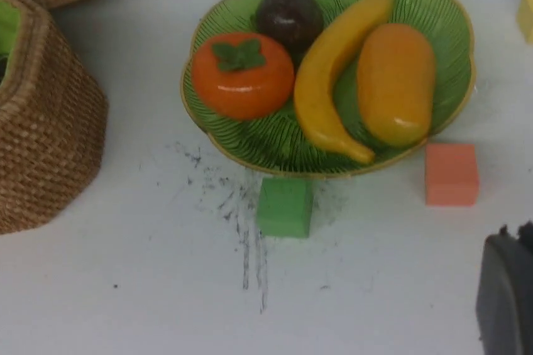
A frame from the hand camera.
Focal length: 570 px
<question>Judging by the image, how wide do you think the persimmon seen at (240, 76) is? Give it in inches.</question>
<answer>approx. 3.4 inches</answer>
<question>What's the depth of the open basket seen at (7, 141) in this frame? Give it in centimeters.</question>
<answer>approx. 40.5 centimeters</answer>
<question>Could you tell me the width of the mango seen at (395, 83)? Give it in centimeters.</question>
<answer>approx. 6.1 centimeters</answer>
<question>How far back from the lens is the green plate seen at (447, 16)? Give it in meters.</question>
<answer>approx. 0.500 meters</answer>
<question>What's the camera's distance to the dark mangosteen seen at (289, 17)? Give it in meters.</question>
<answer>approx. 0.498 meters</answer>
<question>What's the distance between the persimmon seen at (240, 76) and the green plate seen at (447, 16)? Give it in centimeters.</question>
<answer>approx. 19.1 centimeters</answer>
